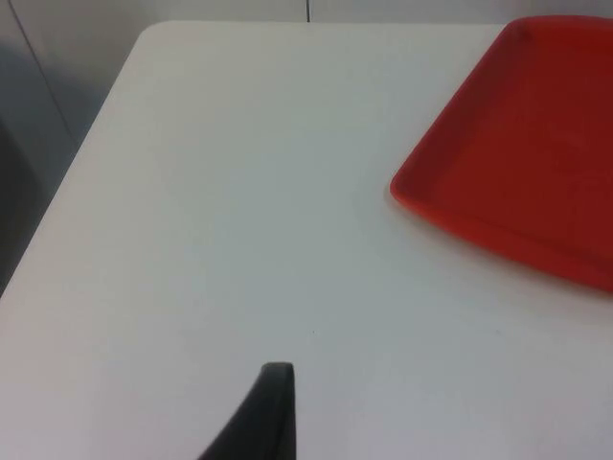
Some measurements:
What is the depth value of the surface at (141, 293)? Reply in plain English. The distance from the camera to the surface at (141, 293) is 48.3 centimeters.
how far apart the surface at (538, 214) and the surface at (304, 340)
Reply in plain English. The direct distance between the surface at (538, 214) and the surface at (304, 340) works out to 24.0 centimeters.
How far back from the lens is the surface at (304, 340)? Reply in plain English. In camera coordinates, the surface at (304, 340) has a depth of 45.0 centimeters.
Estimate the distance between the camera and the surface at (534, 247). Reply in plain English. Relative to the camera, the surface at (534, 247) sits at a depth of 47.0 centimeters.
